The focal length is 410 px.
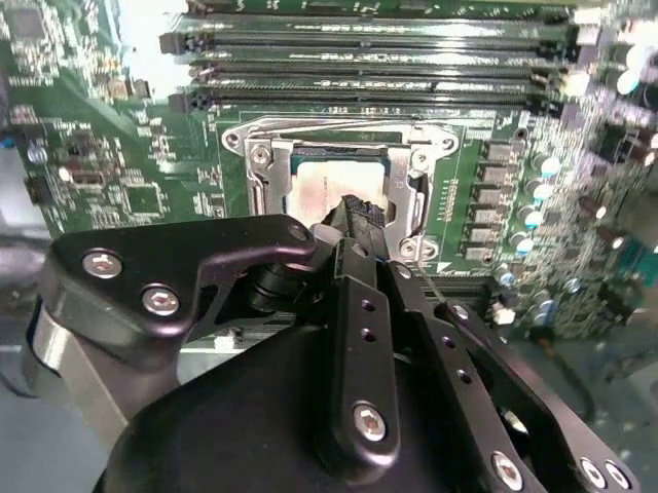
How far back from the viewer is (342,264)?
113 millimetres

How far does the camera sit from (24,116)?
0.171 meters

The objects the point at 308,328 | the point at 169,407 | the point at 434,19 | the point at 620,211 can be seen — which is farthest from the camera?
the point at 620,211

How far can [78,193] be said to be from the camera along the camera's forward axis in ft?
0.623

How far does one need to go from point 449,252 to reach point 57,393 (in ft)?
0.580

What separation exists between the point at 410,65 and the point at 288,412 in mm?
142

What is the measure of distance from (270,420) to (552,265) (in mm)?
199

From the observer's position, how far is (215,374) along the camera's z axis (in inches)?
2.60

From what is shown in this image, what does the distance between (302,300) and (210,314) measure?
0.027 meters

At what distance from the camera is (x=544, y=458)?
0.085m

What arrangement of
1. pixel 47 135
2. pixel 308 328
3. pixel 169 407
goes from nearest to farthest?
pixel 169 407 → pixel 308 328 → pixel 47 135

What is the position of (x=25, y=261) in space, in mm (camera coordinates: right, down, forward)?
(-171, 10, 229)

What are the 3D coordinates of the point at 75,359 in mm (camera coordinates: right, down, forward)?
(-41, 19, 65)

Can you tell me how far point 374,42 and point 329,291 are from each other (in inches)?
4.18

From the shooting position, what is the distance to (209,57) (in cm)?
15.6

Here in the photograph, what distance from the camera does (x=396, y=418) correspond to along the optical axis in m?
0.065

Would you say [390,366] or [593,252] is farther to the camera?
[593,252]

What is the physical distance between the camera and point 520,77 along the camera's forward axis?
0.162m

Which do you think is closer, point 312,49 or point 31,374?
point 31,374

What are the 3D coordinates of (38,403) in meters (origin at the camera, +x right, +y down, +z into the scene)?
(-0.144, 0.079, 0.201)

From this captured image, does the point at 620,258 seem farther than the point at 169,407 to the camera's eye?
Yes

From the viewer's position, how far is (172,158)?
0.596 ft

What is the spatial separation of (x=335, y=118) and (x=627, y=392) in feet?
0.607
